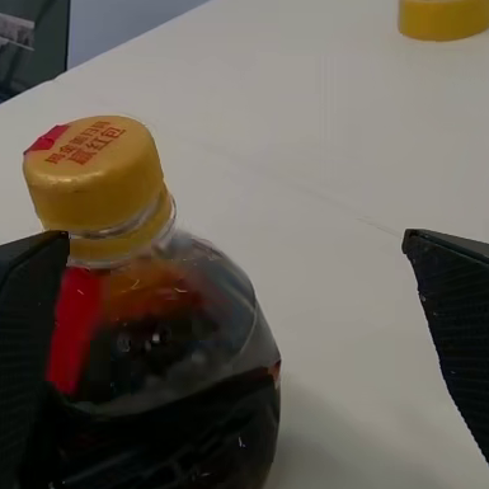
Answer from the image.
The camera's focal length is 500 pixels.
Edge to edge, the yellow cap near [94, 175] spans 0.027m.
Checking the yellow cap near [94, 175] against the yellow tape roll, the one with less depth is the yellow cap.
